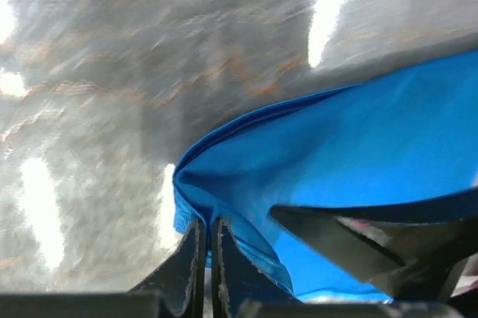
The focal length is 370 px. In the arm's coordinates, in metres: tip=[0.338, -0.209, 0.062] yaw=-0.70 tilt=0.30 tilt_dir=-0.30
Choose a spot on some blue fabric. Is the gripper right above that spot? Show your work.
Blue fabric: pixel (408, 135)
Spot straight below the gripper: (186, 161)
Error right in the image ≈ 0.137 m
Error up in the image ≈ -0.017 m, after correcting for the viewing angle (in raw pixels, the point is above the landing spot)
Image right, in the arm's axes = (cos(yaw), sin(yaw)) = (cos(-0.70), sin(-0.70)) = (0.765, -0.644)
Image up, in the arm's axes = (-sin(yaw), cos(yaw)) = (0.644, 0.765)
Move = error right × image right + error up × image up = 0.137 × (0.765, -0.644) + (-0.017) × (0.644, 0.765) = (0.094, -0.101) m
Target = tip + move = (0.338, -0.209) + (0.094, -0.101) = (0.432, -0.310) m
Length of the move = √(0.094² + (-0.101)²) = 0.138 m
Lined up (within 0.02 m)? 0.138 ≥ 0.02, so no
